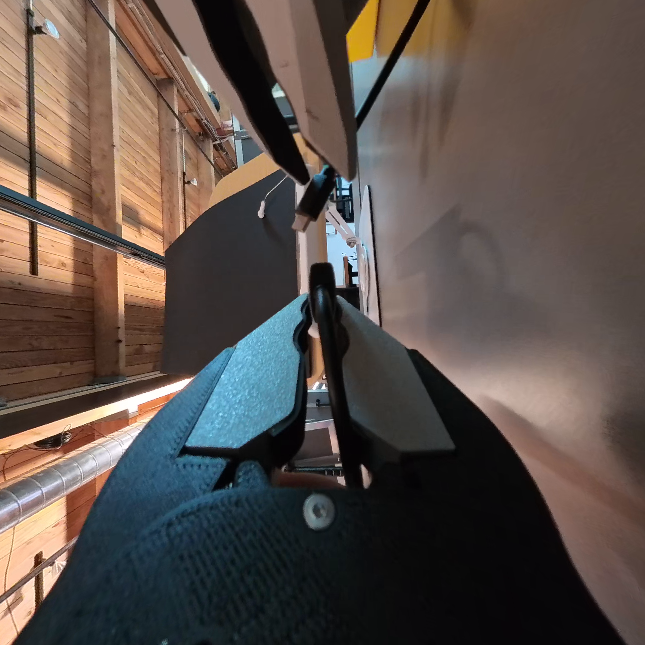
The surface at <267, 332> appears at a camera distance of 0.10 m.
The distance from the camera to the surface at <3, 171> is 2.23 m.
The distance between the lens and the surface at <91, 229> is 2.49 m.
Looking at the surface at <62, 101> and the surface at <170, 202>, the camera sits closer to the surface at <62, 101>.
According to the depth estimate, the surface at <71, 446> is 2.51 m from the camera.
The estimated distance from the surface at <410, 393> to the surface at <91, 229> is 3.35 m.
